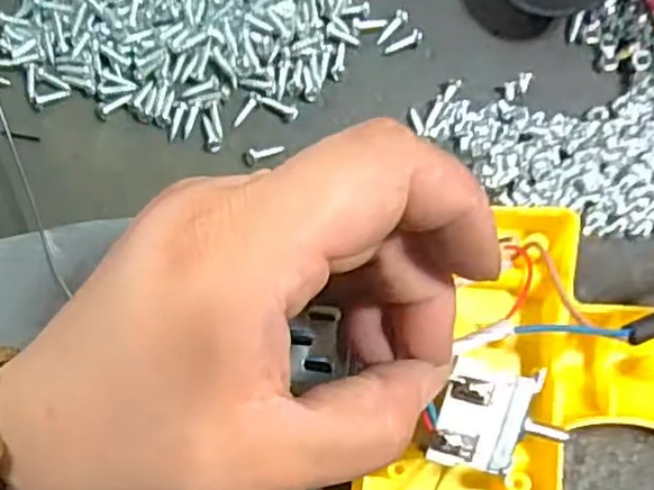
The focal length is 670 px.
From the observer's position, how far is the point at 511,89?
10.79 inches

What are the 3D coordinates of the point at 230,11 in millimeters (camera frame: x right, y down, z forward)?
(-37, -83, 260)

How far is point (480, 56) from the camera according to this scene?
0.279m

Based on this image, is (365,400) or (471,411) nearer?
(365,400)

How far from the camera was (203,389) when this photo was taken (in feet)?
0.446

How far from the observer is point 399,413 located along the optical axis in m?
0.161

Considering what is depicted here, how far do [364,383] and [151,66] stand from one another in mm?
154

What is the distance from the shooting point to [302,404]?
150mm

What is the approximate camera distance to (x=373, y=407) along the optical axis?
158 mm

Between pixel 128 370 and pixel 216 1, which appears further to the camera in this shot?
pixel 216 1

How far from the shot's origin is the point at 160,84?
253 millimetres

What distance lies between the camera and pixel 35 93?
0.246 m

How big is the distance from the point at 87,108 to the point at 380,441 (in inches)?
6.61

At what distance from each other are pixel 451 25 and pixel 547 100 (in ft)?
0.147

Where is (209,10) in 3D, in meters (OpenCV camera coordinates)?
(-0.045, -0.083, 0.259)

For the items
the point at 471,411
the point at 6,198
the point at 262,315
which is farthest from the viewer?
the point at 6,198

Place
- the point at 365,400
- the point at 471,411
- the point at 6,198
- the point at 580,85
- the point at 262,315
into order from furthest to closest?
the point at 580,85 → the point at 6,198 → the point at 471,411 → the point at 365,400 → the point at 262,315

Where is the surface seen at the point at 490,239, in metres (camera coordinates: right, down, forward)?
(0.034, 0.000, 0.159)

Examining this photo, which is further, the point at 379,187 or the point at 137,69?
the point at 137,69

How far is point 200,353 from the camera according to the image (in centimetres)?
13.3

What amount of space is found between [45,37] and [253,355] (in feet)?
0.578

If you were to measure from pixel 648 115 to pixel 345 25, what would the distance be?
0.360 feet
